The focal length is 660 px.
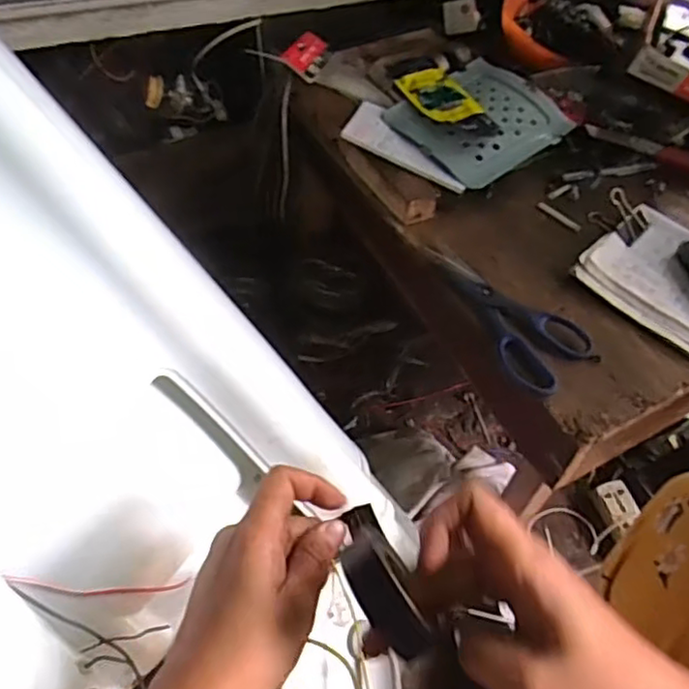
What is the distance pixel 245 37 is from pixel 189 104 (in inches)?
5.01

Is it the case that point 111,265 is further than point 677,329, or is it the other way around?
point 677,329

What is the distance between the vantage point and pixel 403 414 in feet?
3.17

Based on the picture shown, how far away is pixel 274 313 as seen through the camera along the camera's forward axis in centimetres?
104.8

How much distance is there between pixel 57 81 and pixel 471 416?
28.34 inches

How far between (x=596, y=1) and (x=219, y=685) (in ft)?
3.64

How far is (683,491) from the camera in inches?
16.39

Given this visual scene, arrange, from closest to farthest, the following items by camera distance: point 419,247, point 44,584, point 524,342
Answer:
point 44,584, point 524,342, point 419,247

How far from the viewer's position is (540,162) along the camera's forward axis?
2.549 feet

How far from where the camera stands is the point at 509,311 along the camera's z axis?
652 millimetres

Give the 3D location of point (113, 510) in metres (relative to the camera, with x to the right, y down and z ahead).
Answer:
(-0.143, 0.103, 0.408)

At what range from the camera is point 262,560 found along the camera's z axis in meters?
0.32

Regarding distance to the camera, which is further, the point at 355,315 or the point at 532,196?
the point at 355,315

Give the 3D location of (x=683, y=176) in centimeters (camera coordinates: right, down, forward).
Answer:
(40.1, -19.8, 77.7)

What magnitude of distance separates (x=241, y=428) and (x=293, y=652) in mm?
167

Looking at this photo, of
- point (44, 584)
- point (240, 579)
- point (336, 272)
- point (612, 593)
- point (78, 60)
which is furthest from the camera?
point (336, 272)

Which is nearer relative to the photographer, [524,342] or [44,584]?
[44,584]

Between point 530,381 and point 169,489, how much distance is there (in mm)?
341

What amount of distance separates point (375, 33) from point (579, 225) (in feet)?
1.42

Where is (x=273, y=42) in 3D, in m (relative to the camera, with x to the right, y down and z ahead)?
(-0.105, -0.447, 0.973)

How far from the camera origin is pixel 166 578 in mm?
422

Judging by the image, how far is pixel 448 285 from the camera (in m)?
0.67

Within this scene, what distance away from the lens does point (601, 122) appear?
0.80 meters
